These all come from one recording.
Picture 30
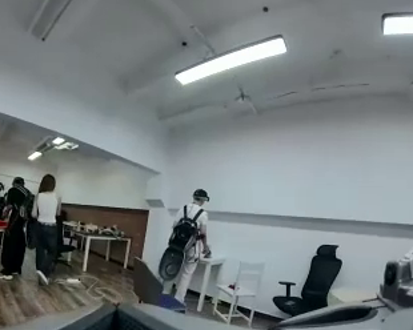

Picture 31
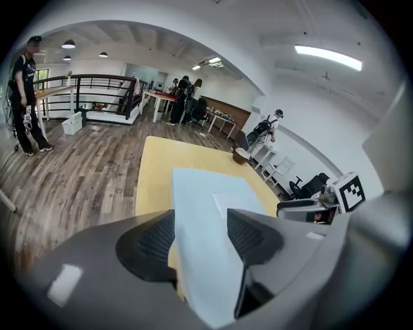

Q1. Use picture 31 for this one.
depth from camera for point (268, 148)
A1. 252 centimeters.

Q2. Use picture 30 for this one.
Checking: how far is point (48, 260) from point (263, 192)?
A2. 343 centimeters.

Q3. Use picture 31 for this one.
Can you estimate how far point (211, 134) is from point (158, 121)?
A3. 202 centimeters.

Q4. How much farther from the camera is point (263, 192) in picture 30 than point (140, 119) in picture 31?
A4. 105 centimeters.

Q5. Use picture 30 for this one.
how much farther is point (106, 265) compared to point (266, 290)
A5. 98 centimeters.

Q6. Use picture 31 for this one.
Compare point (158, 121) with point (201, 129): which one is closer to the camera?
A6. Point (158, 121).

